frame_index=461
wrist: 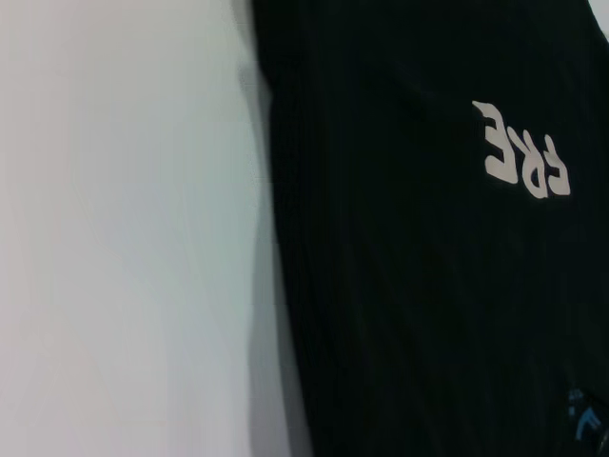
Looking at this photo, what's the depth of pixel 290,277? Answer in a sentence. I'd say 22.2 cm.
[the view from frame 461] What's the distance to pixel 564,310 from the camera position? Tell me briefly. 35.7 cm from the camera.
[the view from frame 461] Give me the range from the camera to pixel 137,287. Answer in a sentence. It's 18.0 cm away.
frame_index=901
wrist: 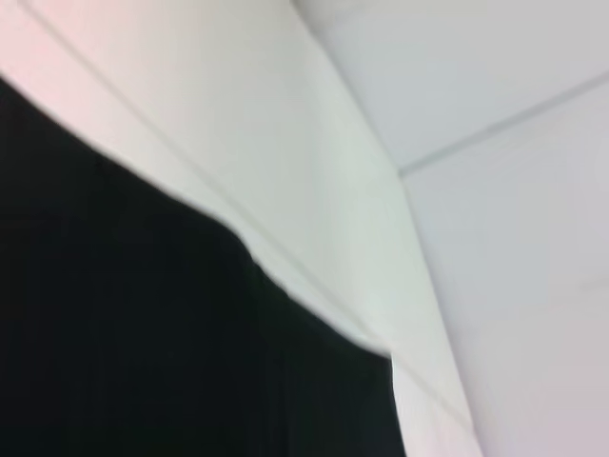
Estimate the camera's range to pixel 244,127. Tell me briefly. About 54.0 cm.
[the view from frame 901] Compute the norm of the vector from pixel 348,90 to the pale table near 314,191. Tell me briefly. Around 50.2 cm, point to point.
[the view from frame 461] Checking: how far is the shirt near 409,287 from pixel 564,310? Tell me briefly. Estimated: 14.8 cm.
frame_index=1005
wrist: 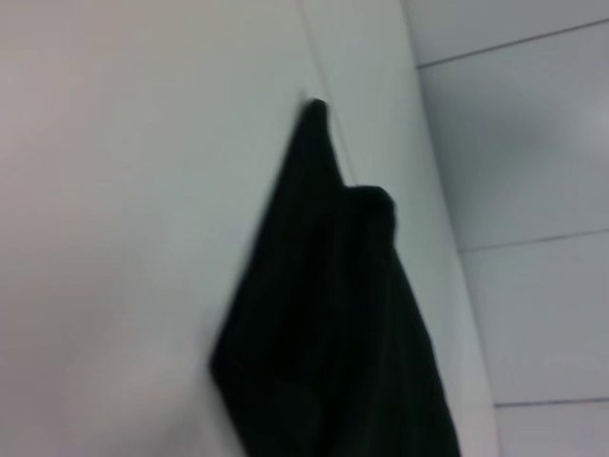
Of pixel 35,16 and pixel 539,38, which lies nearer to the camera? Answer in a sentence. Pretty sure it's pixel 35,16.
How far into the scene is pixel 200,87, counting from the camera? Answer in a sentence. It's 22.4 cm away.
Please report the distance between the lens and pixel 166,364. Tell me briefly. Roughly 17.3 cm.
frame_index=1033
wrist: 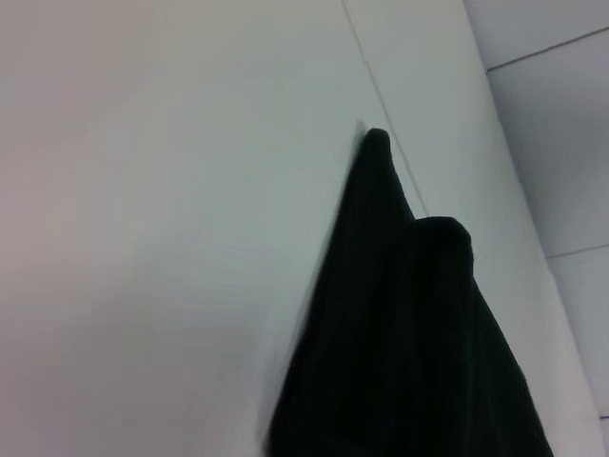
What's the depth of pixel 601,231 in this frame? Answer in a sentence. The depth is 99.4 cm.
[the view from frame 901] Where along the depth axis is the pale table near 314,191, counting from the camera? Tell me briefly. About 65.9 cm.
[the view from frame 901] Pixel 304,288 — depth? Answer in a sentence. Pixel 304,288 sits about 51.6 cm away.
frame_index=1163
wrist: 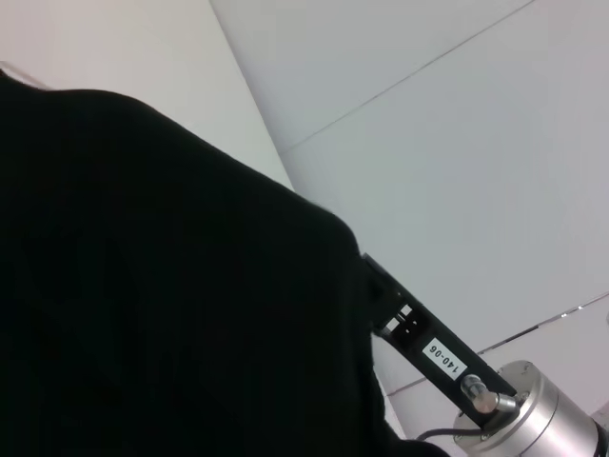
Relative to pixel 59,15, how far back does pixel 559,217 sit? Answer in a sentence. Depth difference is 24.5 cm.
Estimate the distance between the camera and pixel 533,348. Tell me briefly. 63.3 cm from the camera.
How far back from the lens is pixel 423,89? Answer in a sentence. That's 73.9 cm.
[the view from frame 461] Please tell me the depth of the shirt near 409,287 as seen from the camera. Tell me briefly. 26.3 cm.
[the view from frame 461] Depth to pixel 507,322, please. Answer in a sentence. The depth is 30.9 cm.
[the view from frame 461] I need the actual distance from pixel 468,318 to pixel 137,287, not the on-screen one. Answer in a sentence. It's about 17.1 cm.
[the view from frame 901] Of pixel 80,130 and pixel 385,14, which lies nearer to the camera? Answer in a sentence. Pixel 80,130 is nearer.
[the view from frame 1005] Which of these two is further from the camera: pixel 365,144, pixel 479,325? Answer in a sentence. That's pixel 479,325.
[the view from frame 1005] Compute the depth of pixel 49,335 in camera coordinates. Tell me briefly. Roughly 13.3 cm.
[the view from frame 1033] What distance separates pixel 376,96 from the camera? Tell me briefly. Roughly 36.8 cm.
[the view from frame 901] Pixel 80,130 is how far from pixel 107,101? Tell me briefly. roughly 4.2 cm
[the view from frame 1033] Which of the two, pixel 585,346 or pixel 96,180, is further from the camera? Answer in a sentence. I think pixel 585,346.
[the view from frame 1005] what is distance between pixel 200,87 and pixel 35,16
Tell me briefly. approx 8.2 cm
